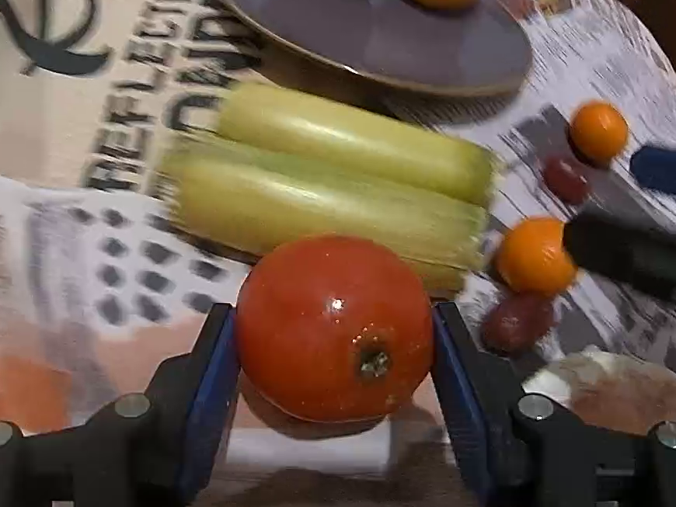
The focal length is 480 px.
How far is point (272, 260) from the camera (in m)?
0.113
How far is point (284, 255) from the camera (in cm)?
11.3
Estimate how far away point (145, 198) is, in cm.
17.0
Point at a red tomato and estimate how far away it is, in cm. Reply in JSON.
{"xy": [333, 318], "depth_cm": 9.7}
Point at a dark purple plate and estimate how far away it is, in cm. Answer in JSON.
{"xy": [367, 31], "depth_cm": 26.2}
